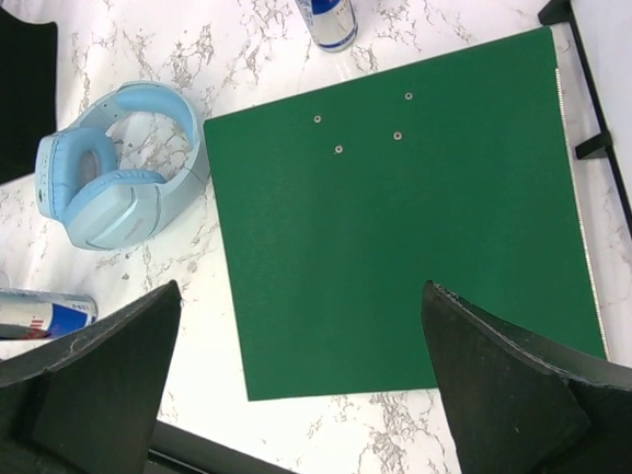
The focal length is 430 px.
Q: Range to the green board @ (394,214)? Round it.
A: ~38cm
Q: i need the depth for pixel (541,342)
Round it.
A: ~9cm
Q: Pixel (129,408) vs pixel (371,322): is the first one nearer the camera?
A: yep
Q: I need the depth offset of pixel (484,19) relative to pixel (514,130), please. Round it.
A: ~9cm
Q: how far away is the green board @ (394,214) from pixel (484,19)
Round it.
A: ~24cm
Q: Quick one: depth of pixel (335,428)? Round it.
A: ~40cm
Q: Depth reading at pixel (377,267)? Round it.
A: ~39cm
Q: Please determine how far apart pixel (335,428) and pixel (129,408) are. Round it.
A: ~33cm
